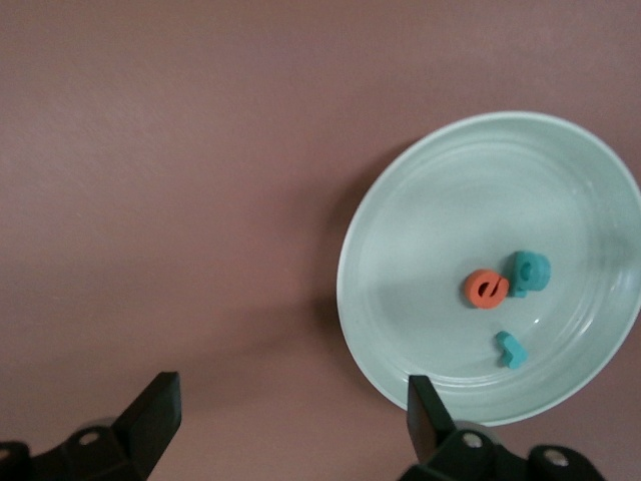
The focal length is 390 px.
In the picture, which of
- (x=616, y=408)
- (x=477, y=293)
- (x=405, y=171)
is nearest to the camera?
(x=405, y=171)

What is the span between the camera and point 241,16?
0.214 meters

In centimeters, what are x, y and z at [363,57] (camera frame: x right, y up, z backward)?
(2.3, 10.7, -22.5)

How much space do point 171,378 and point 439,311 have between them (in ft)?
0.577

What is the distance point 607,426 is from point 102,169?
398 mm

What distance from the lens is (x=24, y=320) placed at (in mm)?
236

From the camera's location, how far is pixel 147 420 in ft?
0.399

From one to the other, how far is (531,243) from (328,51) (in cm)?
17.7

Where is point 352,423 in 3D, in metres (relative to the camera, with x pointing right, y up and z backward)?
(0.020, -0.128, -0.273)

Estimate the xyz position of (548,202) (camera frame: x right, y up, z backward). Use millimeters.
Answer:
(146, 25, -249)

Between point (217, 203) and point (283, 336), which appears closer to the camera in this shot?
point (217, 203)

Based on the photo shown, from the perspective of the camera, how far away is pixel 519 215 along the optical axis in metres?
0.250

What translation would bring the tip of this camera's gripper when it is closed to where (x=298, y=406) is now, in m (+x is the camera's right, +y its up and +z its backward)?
(-0.006, -0.053, -0.102)

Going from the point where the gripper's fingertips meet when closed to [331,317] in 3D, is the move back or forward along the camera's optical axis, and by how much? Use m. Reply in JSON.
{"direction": "forward", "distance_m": 0.091}

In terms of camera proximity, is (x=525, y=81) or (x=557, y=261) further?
(x=557, y=261)

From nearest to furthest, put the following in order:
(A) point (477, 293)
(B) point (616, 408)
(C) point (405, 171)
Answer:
(C) point (405, 171) < (A) point (477, 293) < (B) point (616, 408)

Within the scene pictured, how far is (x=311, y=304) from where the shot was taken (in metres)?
0.251

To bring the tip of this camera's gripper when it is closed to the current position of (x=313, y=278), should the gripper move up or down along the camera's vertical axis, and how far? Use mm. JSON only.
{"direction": "up", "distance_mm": 37}

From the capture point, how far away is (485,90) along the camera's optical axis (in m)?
0.235

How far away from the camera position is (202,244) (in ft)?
0.778

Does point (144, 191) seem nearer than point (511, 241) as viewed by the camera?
Yes

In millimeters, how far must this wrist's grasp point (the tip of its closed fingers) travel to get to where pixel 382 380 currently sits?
96

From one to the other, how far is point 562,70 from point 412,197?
4.82 inches

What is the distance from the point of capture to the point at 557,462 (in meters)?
0.093

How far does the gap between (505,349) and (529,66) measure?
184 mm

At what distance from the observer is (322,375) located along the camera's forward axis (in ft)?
0.862

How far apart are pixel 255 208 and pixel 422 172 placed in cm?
10.3
